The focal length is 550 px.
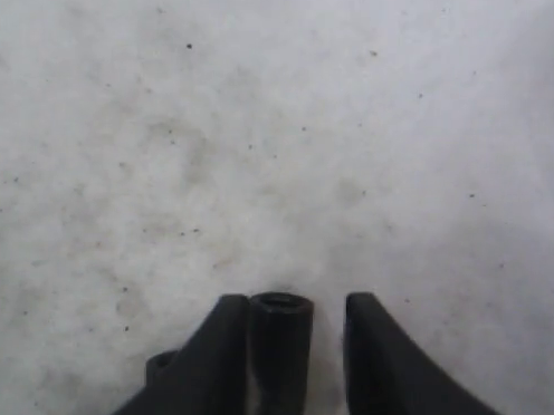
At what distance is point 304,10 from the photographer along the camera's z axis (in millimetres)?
147

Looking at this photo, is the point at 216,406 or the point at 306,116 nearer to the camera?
the point at 216,406

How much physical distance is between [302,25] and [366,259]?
0.07m

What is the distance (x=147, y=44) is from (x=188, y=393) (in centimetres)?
10.0

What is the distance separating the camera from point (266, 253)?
6.05 inches

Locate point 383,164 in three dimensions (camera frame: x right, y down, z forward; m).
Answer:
(0.030, -0.012, 0.151)

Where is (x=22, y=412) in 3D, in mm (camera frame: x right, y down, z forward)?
(-70, 56, 158)

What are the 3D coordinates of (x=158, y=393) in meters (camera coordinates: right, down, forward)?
(-0.017, 0.026, 0.080)

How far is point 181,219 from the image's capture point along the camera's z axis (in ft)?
0.50

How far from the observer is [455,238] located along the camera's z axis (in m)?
0.15

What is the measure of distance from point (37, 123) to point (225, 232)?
2.29 inches

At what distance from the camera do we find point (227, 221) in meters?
0.15

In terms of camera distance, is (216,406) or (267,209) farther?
(267,209)

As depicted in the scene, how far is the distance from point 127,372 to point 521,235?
0.381 ft

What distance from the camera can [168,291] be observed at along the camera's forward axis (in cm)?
15.4

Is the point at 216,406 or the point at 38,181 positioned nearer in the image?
the point at 216,406

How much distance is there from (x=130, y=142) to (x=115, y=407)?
74 millimetres

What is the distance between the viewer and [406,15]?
14.7cm

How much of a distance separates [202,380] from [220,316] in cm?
2.2

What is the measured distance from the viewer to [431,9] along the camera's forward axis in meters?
0.15

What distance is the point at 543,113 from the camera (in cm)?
15.0
